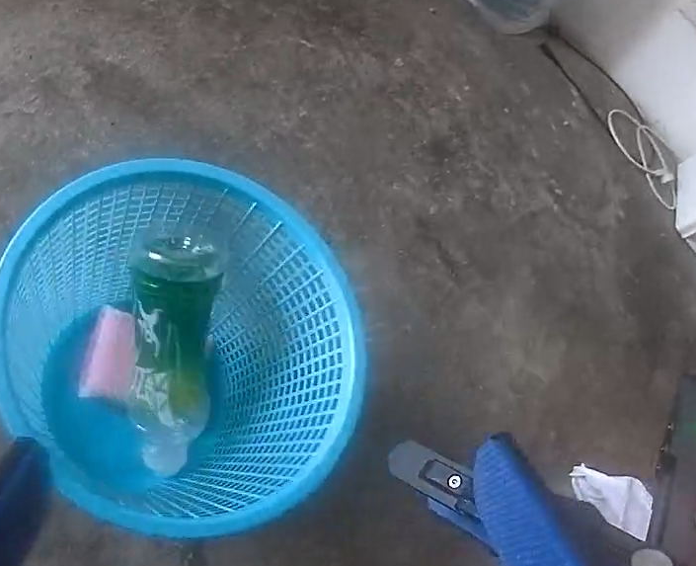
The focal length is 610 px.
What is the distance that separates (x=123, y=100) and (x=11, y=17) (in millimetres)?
196

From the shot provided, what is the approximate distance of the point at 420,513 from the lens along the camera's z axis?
0.676 metres

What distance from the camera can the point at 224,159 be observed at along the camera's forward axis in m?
0.704

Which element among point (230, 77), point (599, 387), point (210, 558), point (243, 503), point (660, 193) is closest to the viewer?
point (243, 503)

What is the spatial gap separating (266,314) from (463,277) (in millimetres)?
416

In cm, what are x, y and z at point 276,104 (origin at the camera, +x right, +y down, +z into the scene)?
(-9.0, -23.6, 77.5)

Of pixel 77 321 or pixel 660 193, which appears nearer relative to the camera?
pixel 77 321

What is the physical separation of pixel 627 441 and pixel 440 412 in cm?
39.5

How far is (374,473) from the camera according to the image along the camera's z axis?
2.184 feet

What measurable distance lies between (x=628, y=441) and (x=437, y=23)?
79.1 cm

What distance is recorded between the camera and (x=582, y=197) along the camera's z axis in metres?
1.053

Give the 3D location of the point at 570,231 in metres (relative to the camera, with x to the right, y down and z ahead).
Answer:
(0.383, -0.087, 0.995)

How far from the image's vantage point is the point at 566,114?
3.717 ft

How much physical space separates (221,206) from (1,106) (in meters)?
0.353

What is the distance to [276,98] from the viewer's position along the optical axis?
778 millimetres

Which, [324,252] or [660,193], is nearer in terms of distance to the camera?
[324,252]

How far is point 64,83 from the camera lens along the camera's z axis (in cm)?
63.2

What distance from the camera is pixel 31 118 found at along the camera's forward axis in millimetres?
597

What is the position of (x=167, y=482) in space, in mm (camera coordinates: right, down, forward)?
(-150, 170, 479)

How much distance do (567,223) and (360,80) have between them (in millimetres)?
426

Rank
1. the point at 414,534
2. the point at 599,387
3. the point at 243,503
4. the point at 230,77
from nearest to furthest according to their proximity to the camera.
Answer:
the point at 243,503
the point at 414,534
the point at 230,77
the point at 599,387

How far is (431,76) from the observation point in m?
0.958

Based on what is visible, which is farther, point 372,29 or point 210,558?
point 372,29
